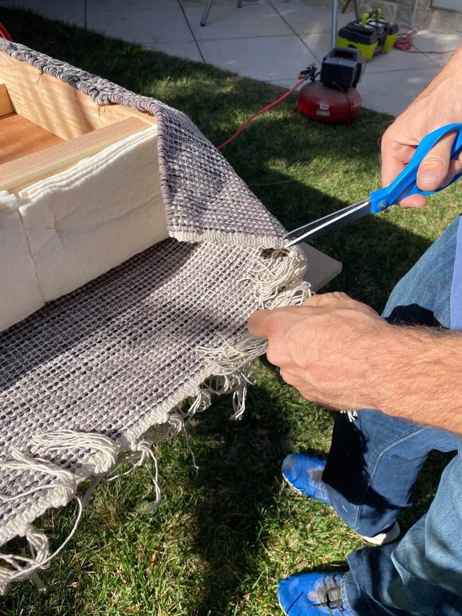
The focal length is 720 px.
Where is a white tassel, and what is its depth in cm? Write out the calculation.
Pixel: (78, 443)
Edge pixels: (33, 437), (117, 454)
Span in pixels = √((117 − 33)² + (454 − 437)²) = 86 px
Physical span ≈ 10.6 cm
Depth = focal length × physical span / span in pixels = 720 × 10.6 / 86 = 88.7 cm
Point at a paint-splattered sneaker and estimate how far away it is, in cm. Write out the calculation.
Pixel: (316, 489)
Edge pixels: (284, 459), (392, 541)
Span in pixels = √((392 − 284)² + (541 − 459)²) = 136 px
Physical span ≈ 26.3 cm
Depth = focal length × physical span / span in pixels = 720 × 26.3 / 136 = 139.2 cm
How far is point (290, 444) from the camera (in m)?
1.494
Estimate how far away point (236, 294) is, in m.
1.078
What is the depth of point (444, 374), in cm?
80.9
